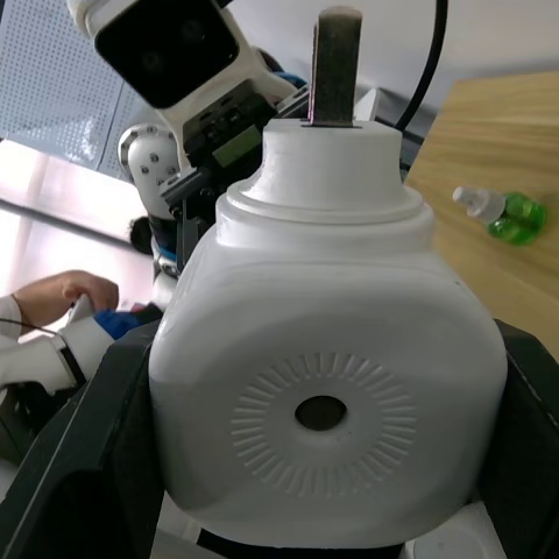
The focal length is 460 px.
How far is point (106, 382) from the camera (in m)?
0.071
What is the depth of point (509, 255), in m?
0.430
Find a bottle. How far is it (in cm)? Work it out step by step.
Position in the image: (511, 216)
Edge pixels: (455, 189), (540, 231)
Span in pixels = √((540 - 455)² + (231 - 189)²) = 95 px
True span ≈ 8.4 cm
Distance from the camera = focal length × true span / span in pixels = 460 × 8.4 / 95 = 40.7 cm
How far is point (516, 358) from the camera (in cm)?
7.4
